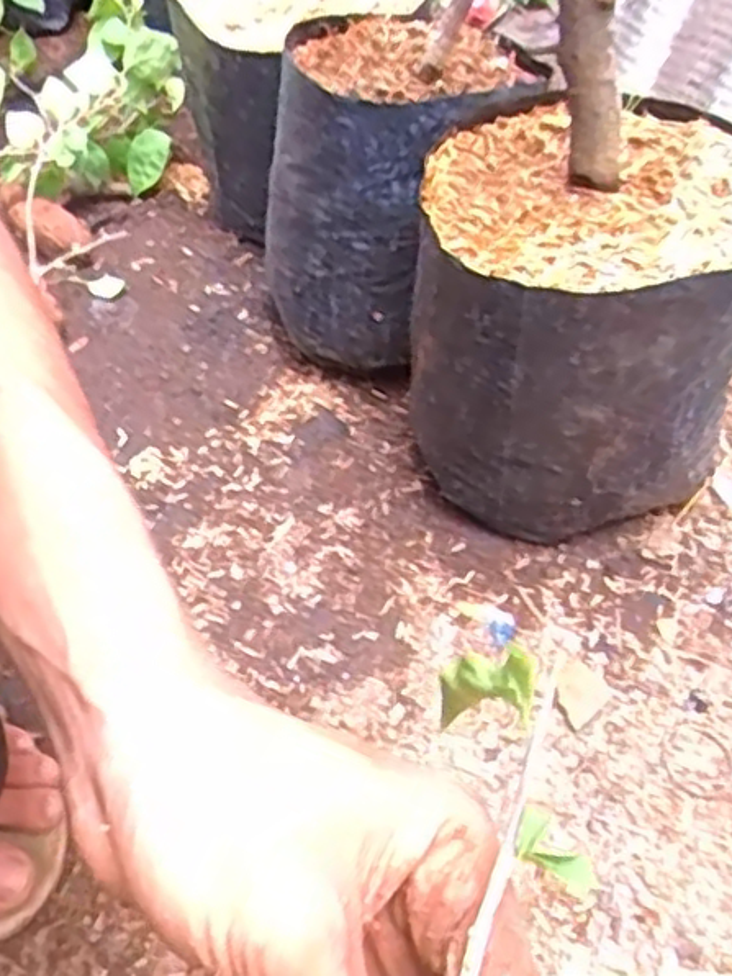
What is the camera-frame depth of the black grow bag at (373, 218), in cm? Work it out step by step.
Opposite edges: (355, 17), (355, 373)
True span parallel to the image plane ~ 21.3 cm
Apparent span = 373 - 17 = 356 px
Focal length ~ 950 px
Distance from the camera = focal length * true span / apparent span = 950 * 21.3 / 356 = 56.8 cm
